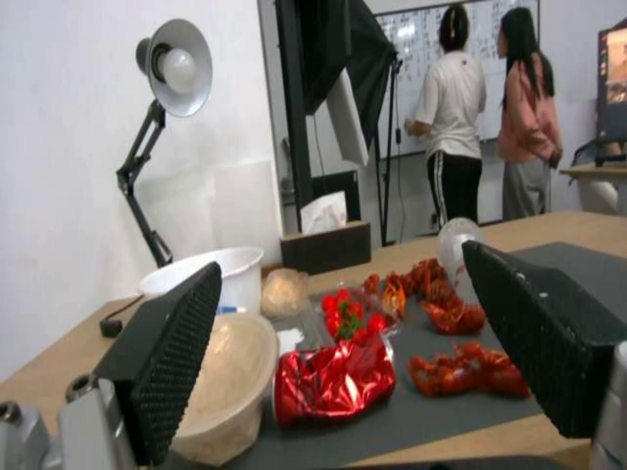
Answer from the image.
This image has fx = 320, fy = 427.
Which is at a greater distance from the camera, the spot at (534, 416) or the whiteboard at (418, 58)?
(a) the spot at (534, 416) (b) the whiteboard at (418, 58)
(b)
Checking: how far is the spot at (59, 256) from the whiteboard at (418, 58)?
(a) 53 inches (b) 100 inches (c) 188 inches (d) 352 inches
(b)
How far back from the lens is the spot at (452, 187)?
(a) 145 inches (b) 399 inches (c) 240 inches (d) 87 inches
(d)
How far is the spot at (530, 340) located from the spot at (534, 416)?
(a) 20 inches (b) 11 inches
(b)
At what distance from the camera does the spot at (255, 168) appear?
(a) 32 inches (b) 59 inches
(a)
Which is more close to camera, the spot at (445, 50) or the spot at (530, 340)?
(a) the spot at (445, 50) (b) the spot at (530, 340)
(b)
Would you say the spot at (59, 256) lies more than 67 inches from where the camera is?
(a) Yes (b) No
(b)
